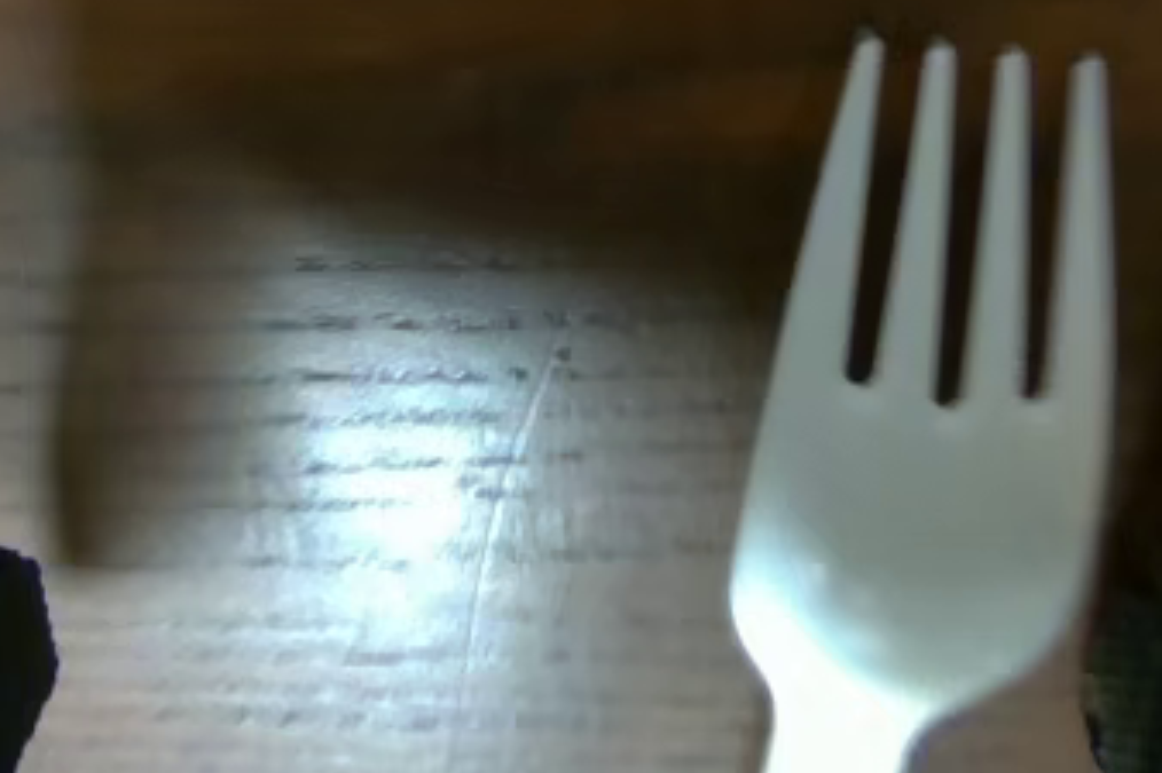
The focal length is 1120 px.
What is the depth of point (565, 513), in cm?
9.7
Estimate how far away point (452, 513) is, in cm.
9.8
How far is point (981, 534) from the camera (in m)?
0.084
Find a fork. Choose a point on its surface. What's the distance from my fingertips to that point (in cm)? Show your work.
Where the fingertips would meet: pixel (558, 651), depth ≈ 9.5 cm
Fork: pixel (919, 523), depth ≈ 8.4 cm
Ahead = object depth - fingertip depth = 8.4 - 9.5 = -1.1 cm
Right of the fingertips ≈ 2.7 cm
Down from the fingertips ≈ -1.3 cm
Distance = √(ahead² + right² + down²) = √((-1.1)² + 2.7² + (-1.3)²) = 3.2 cm
